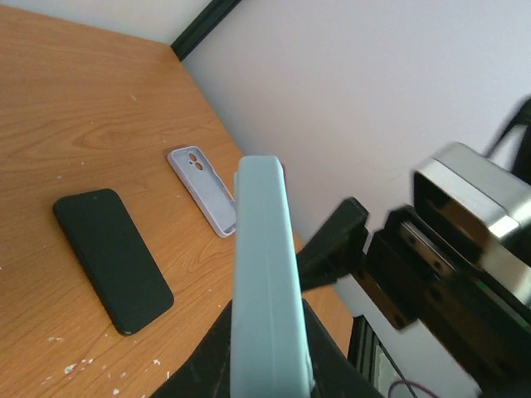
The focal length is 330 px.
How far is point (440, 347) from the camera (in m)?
0.697
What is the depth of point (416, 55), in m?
0.570
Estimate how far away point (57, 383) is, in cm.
24.1
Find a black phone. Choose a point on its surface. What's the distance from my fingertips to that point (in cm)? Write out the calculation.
Where the fingertips would meet: at (267, 318), depth ≈ 9.5 cm
Black phone: at (129, 285), depth ≈ 31.9 cm
Forward = object depth - fingertip depth = 31.9 - 9.5 = 22.4 cm
Right of the fingertips ≈ -13.3 cm
Down from the fingertips ≈ 5.0 cm
Straight-line distance = sqrt(forward^2 + right^2 + down^2) = sqrt(22.4^2 + (-13.3)^2 + 5.0^2) = 26.5 cm
